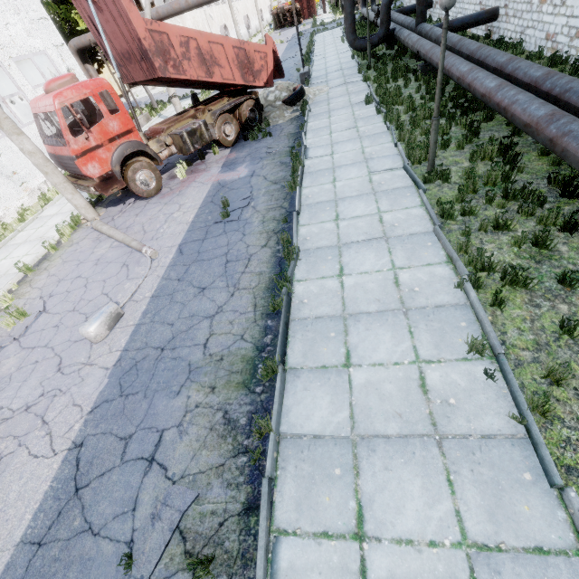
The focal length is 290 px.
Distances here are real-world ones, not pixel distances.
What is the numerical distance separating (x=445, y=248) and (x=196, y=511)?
18.9ft

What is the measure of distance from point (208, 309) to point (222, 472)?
3088 mm

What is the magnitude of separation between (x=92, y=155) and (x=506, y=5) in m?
19.3

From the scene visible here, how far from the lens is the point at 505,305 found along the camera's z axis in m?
4.30

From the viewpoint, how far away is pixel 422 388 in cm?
394

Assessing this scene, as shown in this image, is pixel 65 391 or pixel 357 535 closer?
pixel 357 535

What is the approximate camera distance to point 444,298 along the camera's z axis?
15.9 feet

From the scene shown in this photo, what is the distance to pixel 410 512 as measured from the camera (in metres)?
3.09

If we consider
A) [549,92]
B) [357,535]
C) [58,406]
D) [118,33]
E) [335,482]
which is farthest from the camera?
[118,33]

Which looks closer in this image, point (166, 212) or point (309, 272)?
point (309, 272)

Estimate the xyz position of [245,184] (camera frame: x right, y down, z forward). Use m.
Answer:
(-1.51, -3.62, 9.95)

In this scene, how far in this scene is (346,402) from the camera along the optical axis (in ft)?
13.2

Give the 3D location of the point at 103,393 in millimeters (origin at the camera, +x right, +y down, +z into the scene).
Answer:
(-3326, 1870, 5180)

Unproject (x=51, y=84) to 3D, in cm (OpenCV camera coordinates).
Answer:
(-726, -624, 882)

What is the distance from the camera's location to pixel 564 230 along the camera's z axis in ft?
17.0

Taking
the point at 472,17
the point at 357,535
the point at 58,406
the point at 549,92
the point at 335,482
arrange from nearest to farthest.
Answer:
the point at 357,535 → the point at 335,482 → the point at 58,406 → the point at 549,92 → the point at 472,17

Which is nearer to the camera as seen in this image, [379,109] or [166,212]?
[166,212]

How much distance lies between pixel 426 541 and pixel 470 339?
2.46 m

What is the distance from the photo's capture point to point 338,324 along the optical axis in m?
5.00

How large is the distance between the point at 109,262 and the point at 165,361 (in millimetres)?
4764

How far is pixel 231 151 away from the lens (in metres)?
12.7

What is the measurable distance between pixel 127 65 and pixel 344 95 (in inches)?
379

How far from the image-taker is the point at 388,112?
10219 mm
